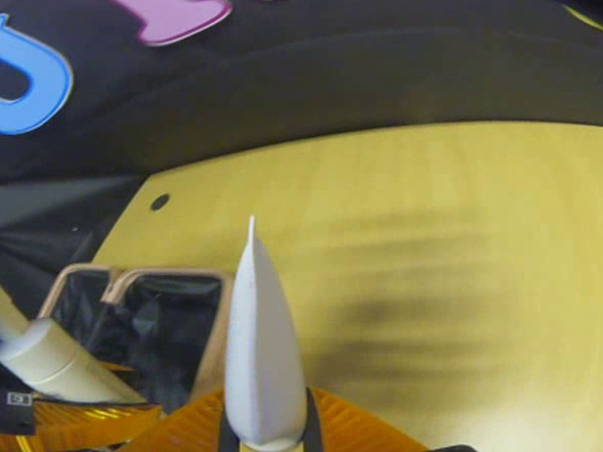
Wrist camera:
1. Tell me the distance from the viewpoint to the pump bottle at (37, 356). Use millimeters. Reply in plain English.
In camera coordinates, the pump bottle at (37, 356) has a depth of 113 mm.
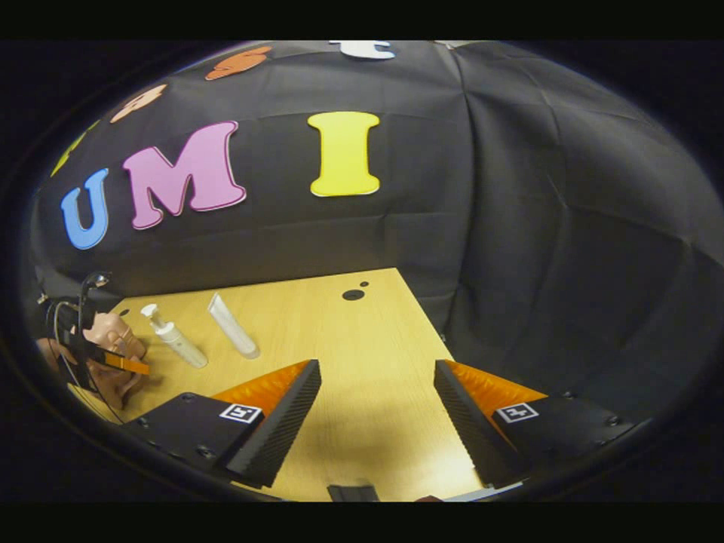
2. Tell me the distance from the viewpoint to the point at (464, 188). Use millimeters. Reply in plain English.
In camera coordinates, the point at (464, 188) has a depth of 521 mm.
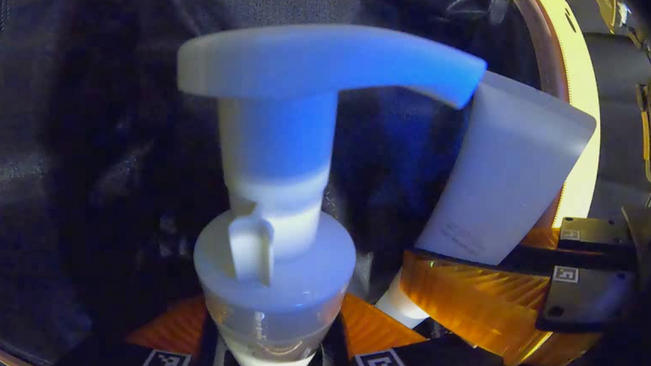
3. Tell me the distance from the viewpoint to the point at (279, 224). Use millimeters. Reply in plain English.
In camera coordinates, the point at (279, 224) has a depth of 65 mm.
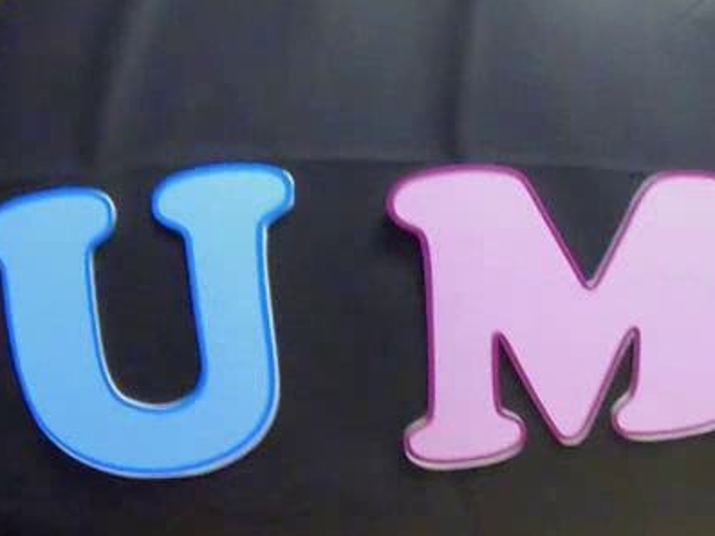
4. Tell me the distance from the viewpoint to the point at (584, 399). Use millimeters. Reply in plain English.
In camera coordinates, the point at (584, 399) has a depth of 538 mm.
